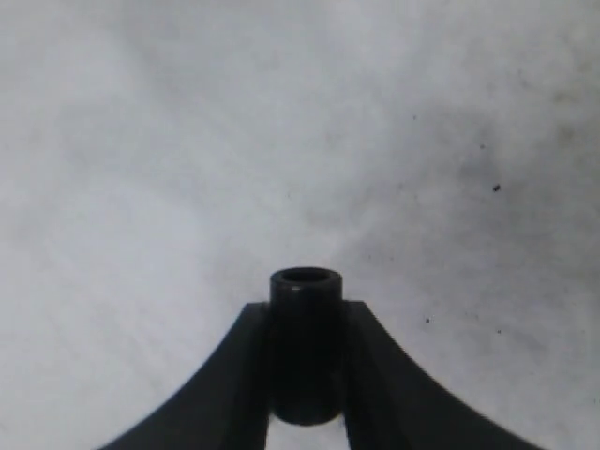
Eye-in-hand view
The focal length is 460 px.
depth of the white cloth seen at (x=187, y=141)
I need it in meters.
Roughly 0.199 metres from the viewpoint.
depth of the black sleeve seen at (x=305, y=291)
I need it in meters.
Roughly 0.105 metres from the viewpoint.
depth of point (x=62, y=398)
I need it in meters.
Roughly 0.220 metres from the viewpoint.
depth of point (x=592, y=49)
I need it in meters.
Roughly 0.178 metres from the viewpoint.
depth of point (x=509, y=211)
I need it in meters.
Roughly 0.189 metres from the viewpoint.
depth of point (x=352, y=255)
I need it in meters.
Roughly 0.198 metres from the viewpoint.
Point (x=412, y=108) vs point (x=191, y=424): how much deeper into the scene is the first, in meters?
Estimated 0.121 metres.
What's the distance from my viewpoint to point (x=337, y=82), in meters?
Depth: 0.189 metres.
